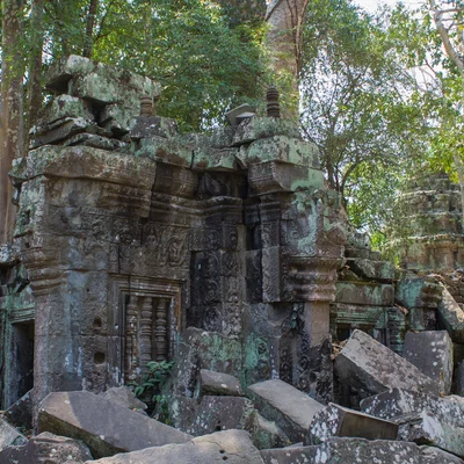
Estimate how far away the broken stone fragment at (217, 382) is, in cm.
523.8
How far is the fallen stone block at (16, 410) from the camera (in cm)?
588.3
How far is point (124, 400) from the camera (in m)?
5.180
